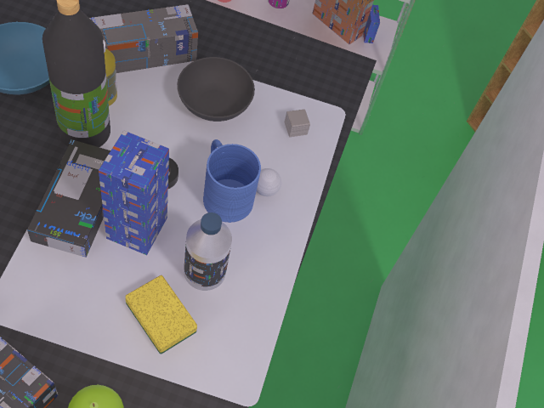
The ball at pixel (269, 182) sits 1.27 metres from the camera.
The estimated depth of the mug at pixel (232, 173) from the camera is 1.30 metres.
A straight line from the sponge at pixel (161, 314) to the bowl at pixel (22, 59) would be 0.57 metres long.
From the lens, pixel (21, 168) is about 1.27 metres away.
